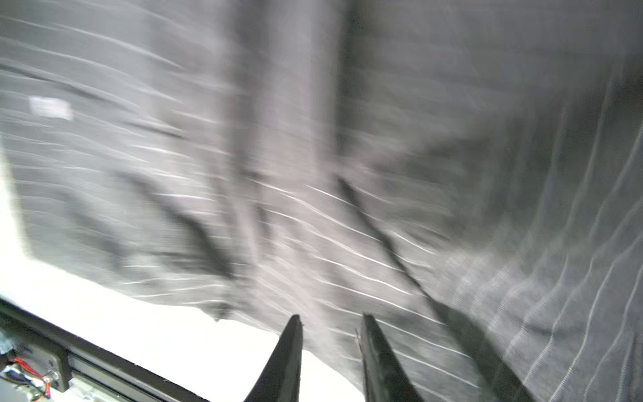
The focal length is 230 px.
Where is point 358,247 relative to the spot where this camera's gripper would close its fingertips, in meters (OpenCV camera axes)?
(0.020, -0.021, 0.050)

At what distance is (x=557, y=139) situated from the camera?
107mm

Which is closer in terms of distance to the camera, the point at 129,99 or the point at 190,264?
the point at 129,99

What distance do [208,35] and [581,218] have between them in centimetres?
20.9

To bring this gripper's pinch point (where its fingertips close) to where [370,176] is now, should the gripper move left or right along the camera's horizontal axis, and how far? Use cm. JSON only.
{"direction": "right", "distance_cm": 2.5}

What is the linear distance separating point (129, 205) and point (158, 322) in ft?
0.397

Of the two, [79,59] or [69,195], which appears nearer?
[79,59]

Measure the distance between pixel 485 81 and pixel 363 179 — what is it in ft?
0.237

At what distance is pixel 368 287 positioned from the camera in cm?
15.3

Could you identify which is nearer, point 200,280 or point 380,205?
point 380,205

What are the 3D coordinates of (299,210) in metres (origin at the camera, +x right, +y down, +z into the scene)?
(-0.018, 0.007, 0.142)

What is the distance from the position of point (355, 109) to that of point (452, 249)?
9.5 cm

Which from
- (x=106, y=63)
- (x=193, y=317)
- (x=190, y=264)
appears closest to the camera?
(x=106, y=63)

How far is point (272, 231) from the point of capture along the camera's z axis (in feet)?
0.498

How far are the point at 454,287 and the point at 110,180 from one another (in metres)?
0.251

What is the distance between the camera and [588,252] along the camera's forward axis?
11.7cm

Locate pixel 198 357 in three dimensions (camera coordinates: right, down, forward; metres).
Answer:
(-0.129, 0.148, 0.222)

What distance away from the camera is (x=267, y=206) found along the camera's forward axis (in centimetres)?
14.5

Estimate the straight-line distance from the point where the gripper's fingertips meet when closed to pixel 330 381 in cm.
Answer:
13.5

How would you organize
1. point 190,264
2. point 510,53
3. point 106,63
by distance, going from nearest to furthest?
point 510,53
point 106,63
point 190,264

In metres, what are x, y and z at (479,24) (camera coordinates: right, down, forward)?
(0.067, -0.073, 0.101)

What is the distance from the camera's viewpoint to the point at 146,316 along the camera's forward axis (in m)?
0.222

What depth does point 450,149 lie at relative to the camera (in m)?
0.118

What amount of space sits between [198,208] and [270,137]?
0.233 feet

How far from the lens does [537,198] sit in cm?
11.6

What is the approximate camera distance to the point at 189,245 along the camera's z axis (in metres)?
0.162

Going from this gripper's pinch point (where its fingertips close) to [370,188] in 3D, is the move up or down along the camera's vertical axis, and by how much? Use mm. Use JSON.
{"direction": "up", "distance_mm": 56}
